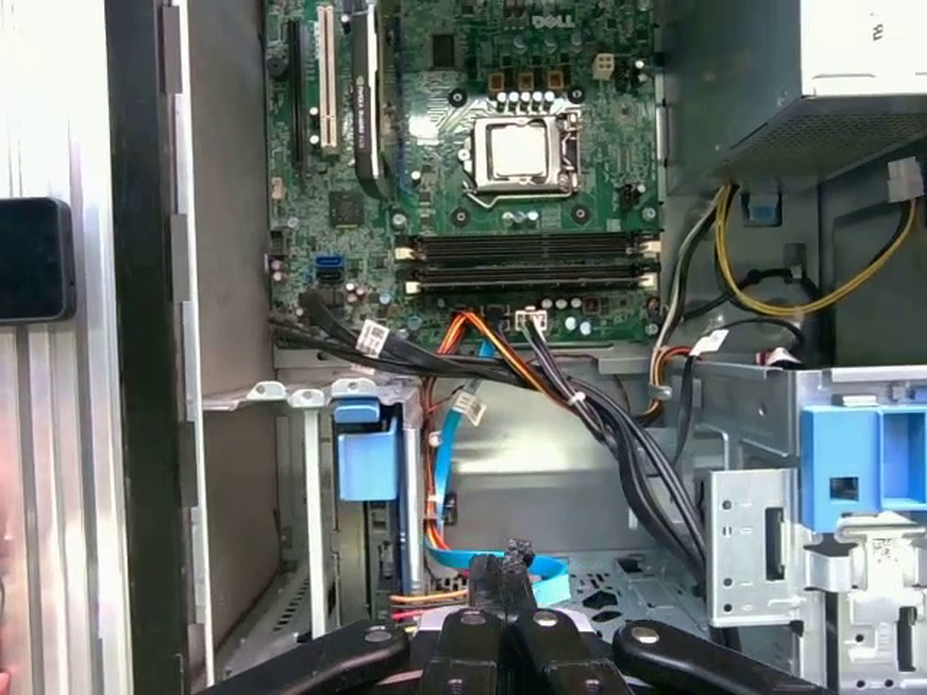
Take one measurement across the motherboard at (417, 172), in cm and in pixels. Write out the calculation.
Physical size ≈ 24.4 cm
Opposite edges: (270, 172), (656, 172)
Size in the image = 656 - 270 = 386 px
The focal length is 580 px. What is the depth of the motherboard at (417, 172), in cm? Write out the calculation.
Distance = focal length · physical size / size in the image = 580 · 24.4 / 386 = 36.7 cm
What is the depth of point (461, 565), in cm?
26.7
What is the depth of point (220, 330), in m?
0.279
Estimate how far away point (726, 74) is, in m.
0.283
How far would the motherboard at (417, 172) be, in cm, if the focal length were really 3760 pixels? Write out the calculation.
Distance = focal length · physical size / size in the image = 3760 · 24.4 / 386 = 237.7 cm
